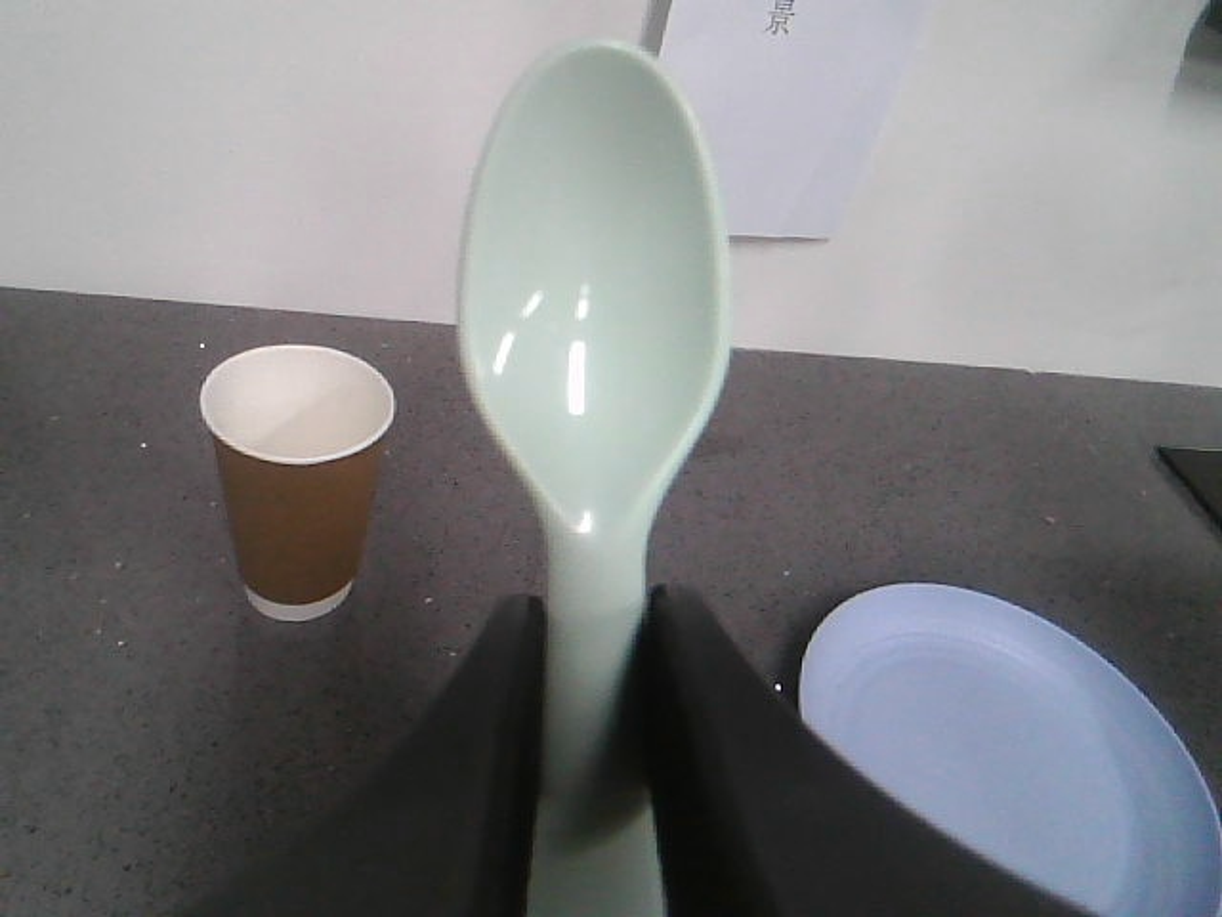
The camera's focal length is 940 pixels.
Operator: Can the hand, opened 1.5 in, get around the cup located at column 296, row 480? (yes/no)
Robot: No.
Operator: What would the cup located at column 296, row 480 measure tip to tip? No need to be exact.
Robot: 6 in.
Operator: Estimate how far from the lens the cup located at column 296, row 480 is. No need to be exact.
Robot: 17 in.
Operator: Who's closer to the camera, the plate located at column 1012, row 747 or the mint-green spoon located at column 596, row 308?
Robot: The mint-green spoon.
